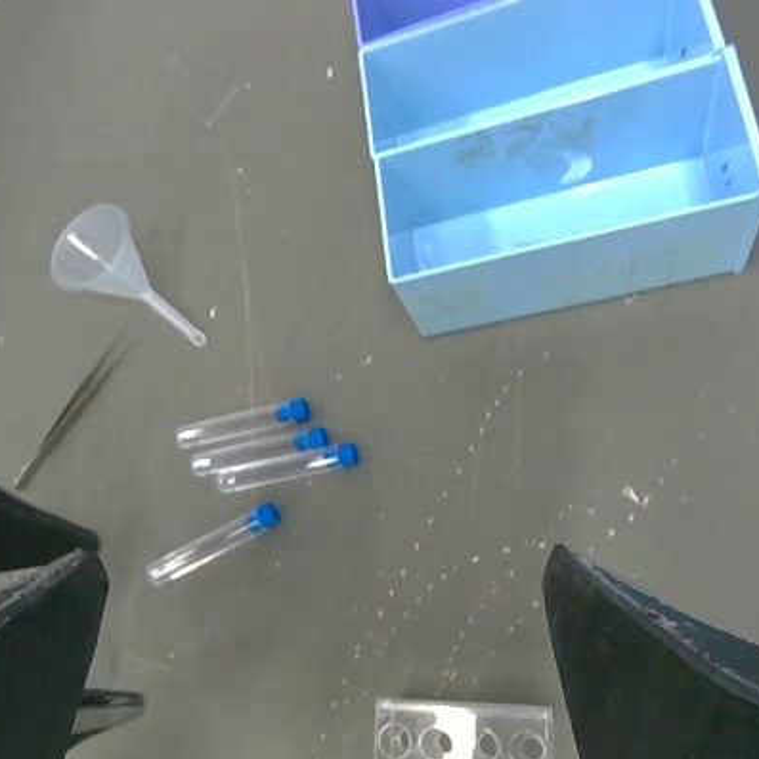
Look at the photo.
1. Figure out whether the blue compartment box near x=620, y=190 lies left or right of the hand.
right
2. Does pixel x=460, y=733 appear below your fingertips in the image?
yes
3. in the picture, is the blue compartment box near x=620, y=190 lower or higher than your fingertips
higher
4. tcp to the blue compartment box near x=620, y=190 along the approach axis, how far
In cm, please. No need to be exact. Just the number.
29
